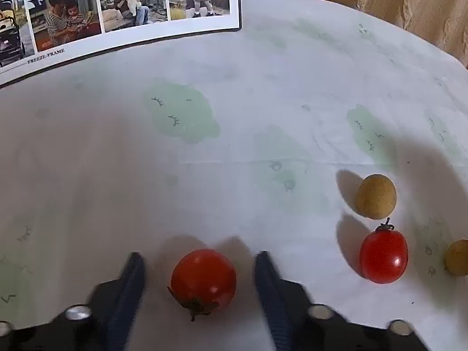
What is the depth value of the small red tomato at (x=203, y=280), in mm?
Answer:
104 mm
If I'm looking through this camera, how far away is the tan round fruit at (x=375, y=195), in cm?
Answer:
13.6 cm
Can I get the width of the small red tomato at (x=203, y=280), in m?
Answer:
0.026 m
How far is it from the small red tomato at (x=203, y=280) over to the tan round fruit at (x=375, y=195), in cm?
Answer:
10.8 cm
